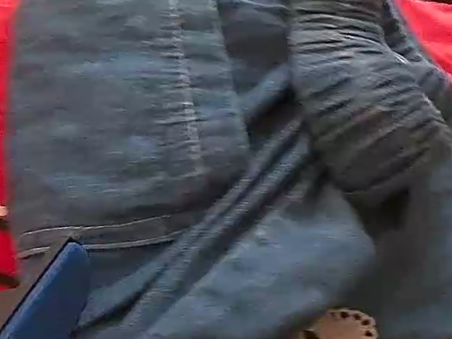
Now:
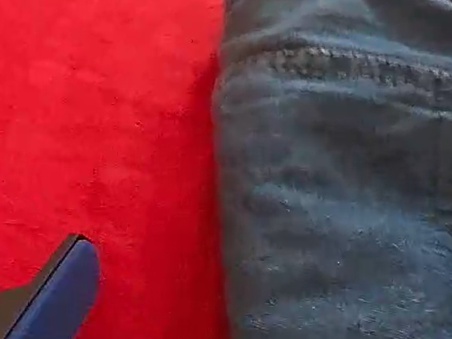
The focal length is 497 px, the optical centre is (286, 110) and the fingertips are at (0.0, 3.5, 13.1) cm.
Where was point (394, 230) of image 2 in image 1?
[105, 73]
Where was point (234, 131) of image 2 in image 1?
[14, 33]
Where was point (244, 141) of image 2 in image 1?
[16, 36]
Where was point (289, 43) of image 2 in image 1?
out of view
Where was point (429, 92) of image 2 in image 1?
out of view
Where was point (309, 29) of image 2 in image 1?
out of view
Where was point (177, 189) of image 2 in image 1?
out of view
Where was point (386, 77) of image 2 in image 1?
out of view
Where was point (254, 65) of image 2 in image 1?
out of view
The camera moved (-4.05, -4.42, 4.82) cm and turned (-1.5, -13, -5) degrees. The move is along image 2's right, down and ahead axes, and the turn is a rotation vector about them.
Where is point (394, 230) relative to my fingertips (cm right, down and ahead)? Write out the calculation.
Match in image 1: (105, 73)
Lens distortion: small
Without the rotation = (105, 73) rotated by (1.5, 13, 5) degrees = (229, 52)
Shift in y = 52 - 230 = -178 px
Pixels from centre = 52 - 110 = -58 px
Depth = (focal length * move down - pixels from centre * move ahead) / shift = (497 * (-4.42) - (-58) * 4.82) / (-178) = (-2196.74 - (-279.56)) / (-178) = -1917.18 / (-178) = 10.8 cm
Right of the camera = (x - centre x) * depth / focal length = (394 - 286) * 10.8 / 497 = 2.3 cm
Down from the camera = (y - centre y) * depth / focal length = (230 - 110) * 10.8 / 497 = 2.6 cm
Offset = (right, down, depth) - fingertips = (2.3, 2.6, 10.8) - (0.0, 3.5, 13.1) = (2.3, -0.9, -2.3) cm
Between the fingers? maybe
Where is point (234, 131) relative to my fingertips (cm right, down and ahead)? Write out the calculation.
Match in image 1: (14, 33)
Lens distortion: too large to triangulate
Depth ~ 11.7 cm
Right of the camera = (x - centre x) * depth / focal length = (234 - 286) * 11.7 / 497 = -1.2 cm
Down from the camera = (y - centre y) * depth / focal length = (131 - 110) * 11.7 / 497 = 0.5 cm
Offset = (right, down, depth) - fingertips = (-1.2, 0.5, 11.7) - (0.0, 3.5, 13.1) = (-1.2, -3.0, -1.4) cm
Between the fingers? no
